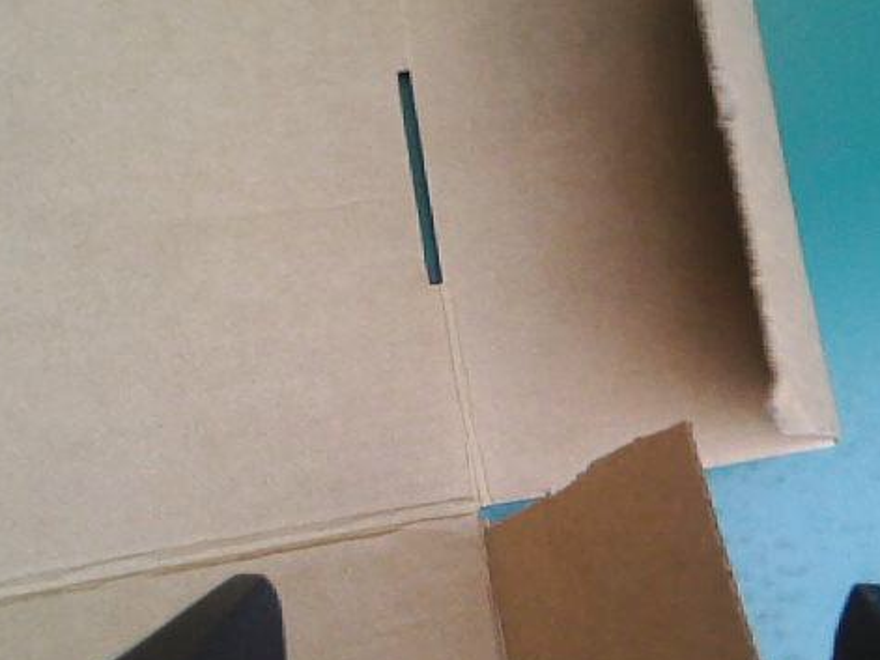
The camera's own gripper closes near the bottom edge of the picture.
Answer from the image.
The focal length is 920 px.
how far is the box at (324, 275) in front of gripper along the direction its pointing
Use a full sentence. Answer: Projected onto the approach axis, the distance from the fingertips to the box at (324, 275) comes to 12.9 cm.
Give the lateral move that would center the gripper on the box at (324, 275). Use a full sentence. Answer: Compared with the fingertips, the box at (324, 275) sits off to the side by 5.9 cm to the left.
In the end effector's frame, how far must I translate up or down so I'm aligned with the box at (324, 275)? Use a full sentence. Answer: In the gripper frame, the vertical correction needed to align with the box at (324, 275) is 2.0 cm up.
